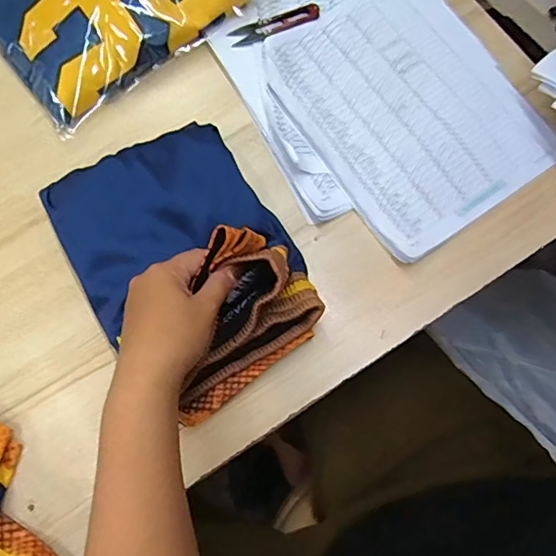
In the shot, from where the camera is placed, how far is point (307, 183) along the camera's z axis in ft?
1.561

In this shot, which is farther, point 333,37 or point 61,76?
point 333,37

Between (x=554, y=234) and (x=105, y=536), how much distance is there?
0.465 meters

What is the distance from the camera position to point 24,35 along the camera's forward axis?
48.3 cm

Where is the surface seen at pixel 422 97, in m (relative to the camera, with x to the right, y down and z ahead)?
(0.153, -0.191, 0.506)

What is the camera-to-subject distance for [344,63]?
0.514 meters

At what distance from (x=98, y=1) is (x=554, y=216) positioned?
0.504 meters

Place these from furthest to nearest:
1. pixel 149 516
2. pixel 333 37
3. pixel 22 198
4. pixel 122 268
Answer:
1. pixel 333 37
2. pixel 22 198
3. pixel 122 268
4. pixel 149 516

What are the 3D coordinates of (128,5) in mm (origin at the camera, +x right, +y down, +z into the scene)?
(-151, -276, 485)

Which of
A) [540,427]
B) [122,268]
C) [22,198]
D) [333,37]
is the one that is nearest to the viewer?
[122,268]

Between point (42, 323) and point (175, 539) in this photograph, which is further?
point (42, 323)

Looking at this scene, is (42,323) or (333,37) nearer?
(42,323)

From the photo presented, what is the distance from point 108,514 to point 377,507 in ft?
0.750

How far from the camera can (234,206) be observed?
0.436 meters

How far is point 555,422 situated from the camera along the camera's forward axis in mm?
734

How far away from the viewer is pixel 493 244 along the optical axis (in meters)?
0.473

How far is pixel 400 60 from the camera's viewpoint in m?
0.517

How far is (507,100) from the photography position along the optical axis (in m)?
0.503

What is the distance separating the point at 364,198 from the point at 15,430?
0.381 meters

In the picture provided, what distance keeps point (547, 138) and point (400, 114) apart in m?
0.156

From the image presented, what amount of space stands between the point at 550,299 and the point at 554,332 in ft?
0.180

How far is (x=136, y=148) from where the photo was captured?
1.446 feet

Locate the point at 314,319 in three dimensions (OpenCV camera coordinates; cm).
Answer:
(3.2, 3.7, 42.3)
